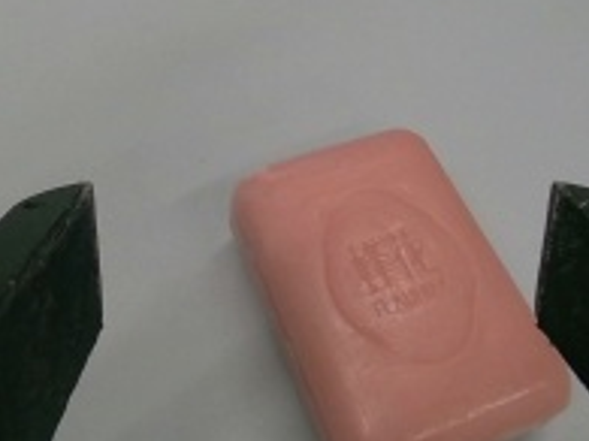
Please tell me the depth of the spot at (x=240, y=128) as seen from the camera.
Answer: Approx. 195 mm
Estimate the camera's range to the spot at (x=300, y=13).
Answer: Approx. 221 mm
how far away is the spot at (x=101, y=345) from the camera in this shot
Answer: Approx. 160 mm
The spot at (x=285, y=70) or the spot at (x=315, y=400): which one is farther away from the camera?
Answer: The spot at (x=285, y=70)
